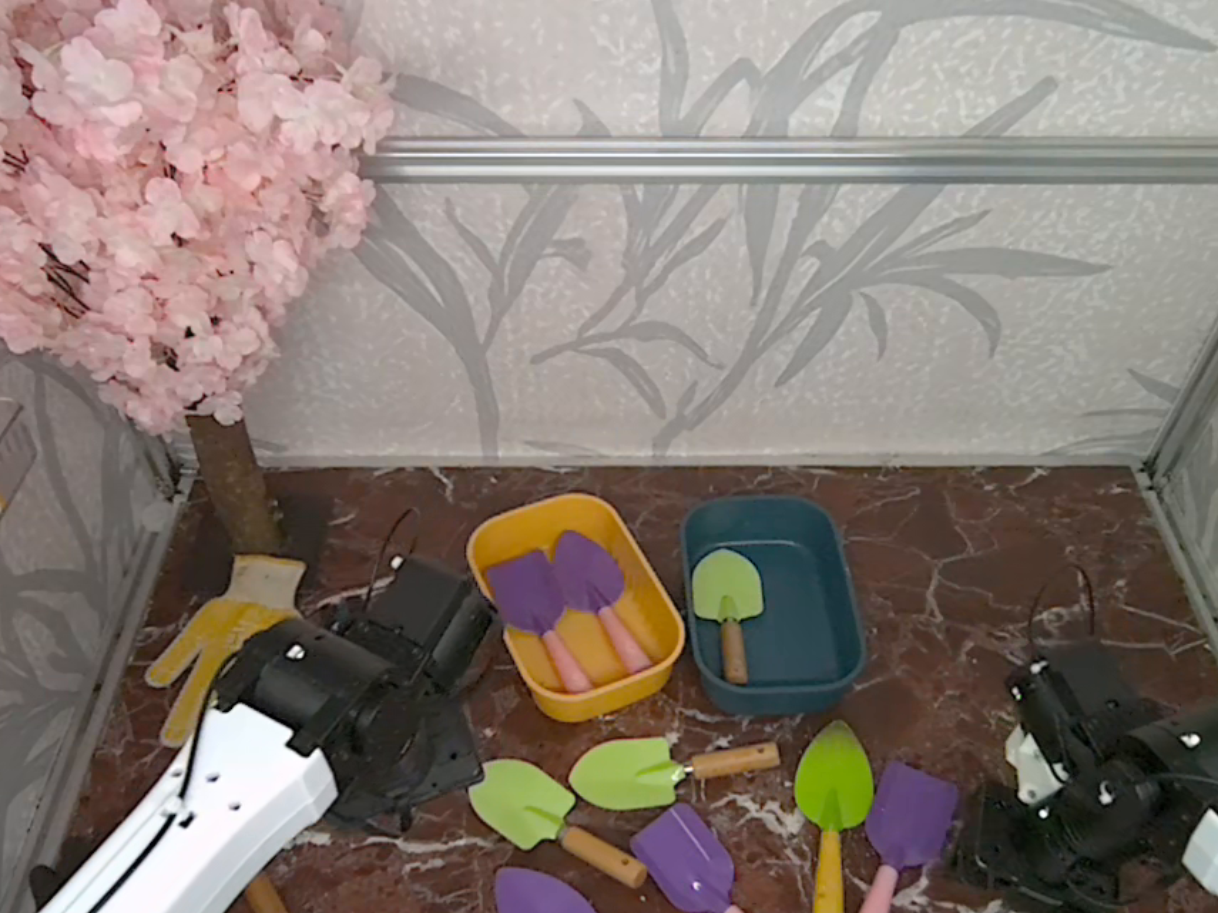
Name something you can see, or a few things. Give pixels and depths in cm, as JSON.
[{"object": "green square shovel wooden handle", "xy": [725, 587], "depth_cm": 110.8}, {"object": "dark teal storage box", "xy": [805, 653], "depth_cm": 104.6}, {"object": "green shovel", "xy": [265, 902], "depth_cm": 87.6}, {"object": "pink cherry blossom tree", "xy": [130, 133], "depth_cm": 67.3}, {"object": "green trowel yellow handle", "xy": [832, 779], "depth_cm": 96.9}, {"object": "yellow storage box", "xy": [589, 624], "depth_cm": 108.5}]
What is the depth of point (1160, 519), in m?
1.222
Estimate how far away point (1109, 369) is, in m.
1.190
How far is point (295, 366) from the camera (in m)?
1.170
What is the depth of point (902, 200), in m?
1.025
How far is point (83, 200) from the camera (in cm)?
76.6
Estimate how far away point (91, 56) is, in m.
0.631
